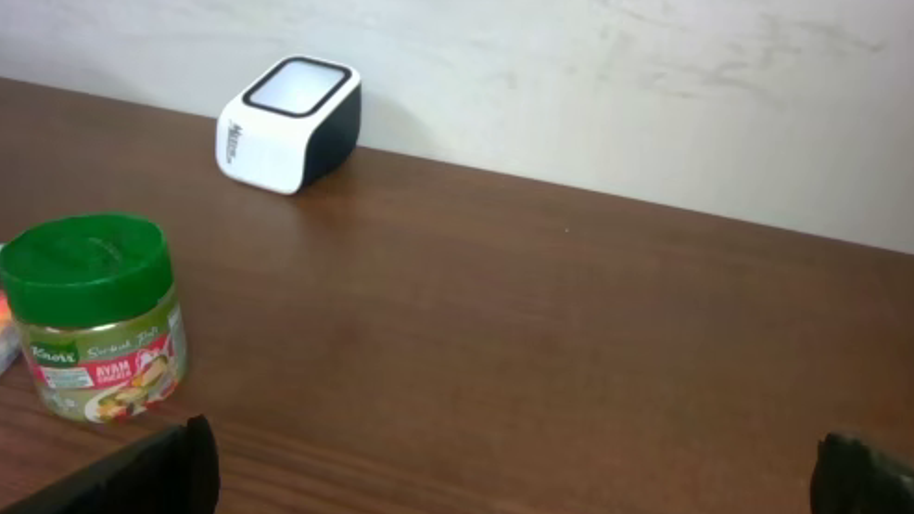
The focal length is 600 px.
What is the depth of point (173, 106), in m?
0.67
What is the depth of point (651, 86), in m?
0.57
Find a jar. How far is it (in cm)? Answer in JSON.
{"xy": [86, 264], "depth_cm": 26.7}
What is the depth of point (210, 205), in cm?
49.5
